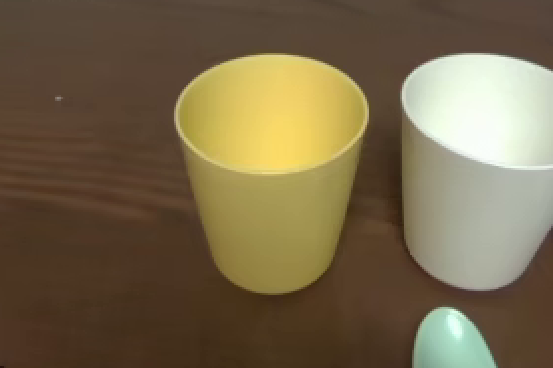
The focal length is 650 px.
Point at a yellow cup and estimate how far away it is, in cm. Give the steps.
Pixel: (272, 107)
Endpoints: (232, 280), (285, 57)
Span in the image = sqrt((285 - 232)^2 + (280 - 57)^2) = 229 px
Actual span ≈ 10.0 cm
Distance from the camera = focal length * actual span / span in the image = 650 * 10.0 / 229 = 28.4 cm
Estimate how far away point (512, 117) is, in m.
0.290
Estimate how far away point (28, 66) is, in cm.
43.1
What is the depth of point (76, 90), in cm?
41.0
